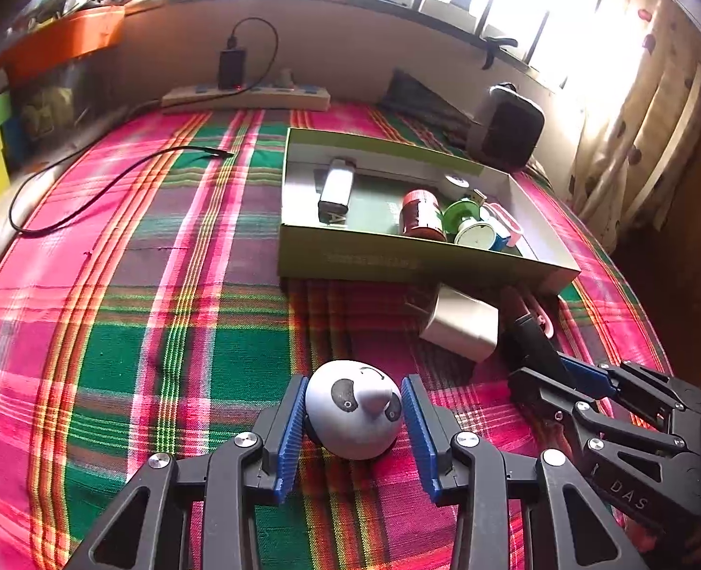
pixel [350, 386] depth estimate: 4 in
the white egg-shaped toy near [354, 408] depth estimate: 4 in
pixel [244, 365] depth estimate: 5 in
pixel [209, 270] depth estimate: 6 in
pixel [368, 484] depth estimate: 4 in
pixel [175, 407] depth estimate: 4 in
